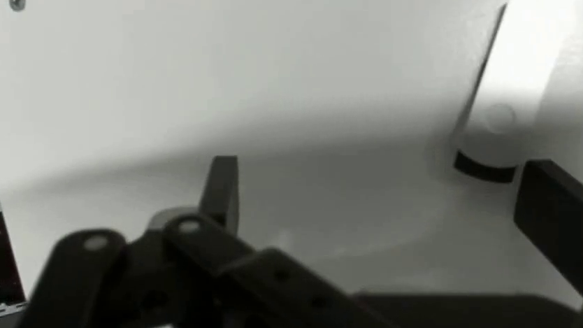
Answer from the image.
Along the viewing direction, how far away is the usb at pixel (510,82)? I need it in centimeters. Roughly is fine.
About 17 centimeters.

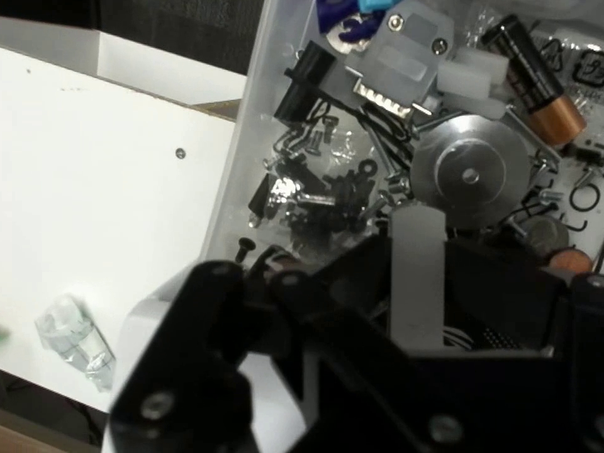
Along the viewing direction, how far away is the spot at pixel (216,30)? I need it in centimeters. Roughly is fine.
About 101 centimeters.

